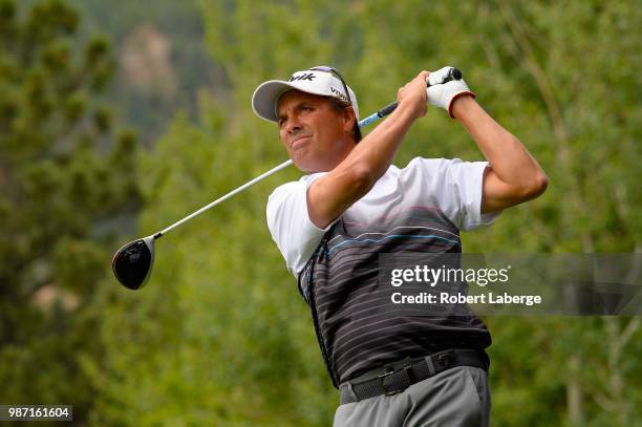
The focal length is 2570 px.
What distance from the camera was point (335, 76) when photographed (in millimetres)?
8703

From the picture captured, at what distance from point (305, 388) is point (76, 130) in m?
28.0

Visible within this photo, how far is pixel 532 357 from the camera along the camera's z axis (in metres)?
33.9

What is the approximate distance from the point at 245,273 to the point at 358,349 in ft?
112

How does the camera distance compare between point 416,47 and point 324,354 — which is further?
point 416,47

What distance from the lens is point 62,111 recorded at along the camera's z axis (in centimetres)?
5822

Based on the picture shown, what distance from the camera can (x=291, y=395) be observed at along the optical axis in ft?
128

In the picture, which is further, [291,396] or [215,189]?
[215,189]

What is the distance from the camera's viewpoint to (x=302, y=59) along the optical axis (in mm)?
47531

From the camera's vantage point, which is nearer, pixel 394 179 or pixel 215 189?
pixel 394 179

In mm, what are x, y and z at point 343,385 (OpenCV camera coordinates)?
(69, 529, 7906)

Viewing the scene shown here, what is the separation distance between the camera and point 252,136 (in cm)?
5409

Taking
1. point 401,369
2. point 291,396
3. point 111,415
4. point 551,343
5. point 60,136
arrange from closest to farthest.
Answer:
point 401,369 → point 551,343 → point 291,396 → point 111,415 → point 60,136

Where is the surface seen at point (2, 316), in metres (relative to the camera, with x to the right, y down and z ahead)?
(-6.94, 2.24, 56.09)

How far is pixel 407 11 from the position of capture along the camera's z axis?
1672 inches

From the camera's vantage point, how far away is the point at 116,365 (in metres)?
51.7

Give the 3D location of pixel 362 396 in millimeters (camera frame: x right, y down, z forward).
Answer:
(124, 546, 7699)

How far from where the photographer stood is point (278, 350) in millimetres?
38469

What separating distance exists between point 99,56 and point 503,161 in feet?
171

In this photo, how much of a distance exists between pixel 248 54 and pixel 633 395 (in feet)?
97.2

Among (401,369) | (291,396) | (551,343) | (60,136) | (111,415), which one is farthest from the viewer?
(60,136)

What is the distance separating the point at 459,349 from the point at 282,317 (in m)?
29.4

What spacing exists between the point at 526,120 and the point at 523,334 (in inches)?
119
